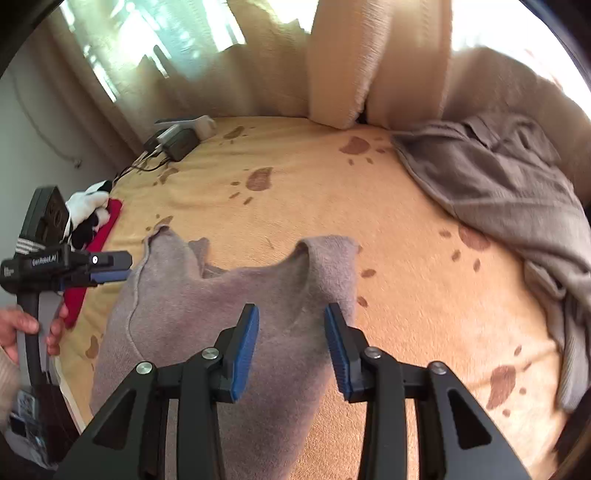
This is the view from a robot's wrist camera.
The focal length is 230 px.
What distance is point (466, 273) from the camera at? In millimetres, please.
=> 157 millimetres from the camera.
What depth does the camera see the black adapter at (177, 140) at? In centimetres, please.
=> About 35.4 centimetres from the camera.
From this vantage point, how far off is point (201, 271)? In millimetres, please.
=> Close to 214 millimetres.
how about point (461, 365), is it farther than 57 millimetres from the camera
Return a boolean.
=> True
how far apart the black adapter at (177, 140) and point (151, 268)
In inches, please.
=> approx 10.9 inches
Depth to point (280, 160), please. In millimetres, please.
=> The depth is 290 millimetres.
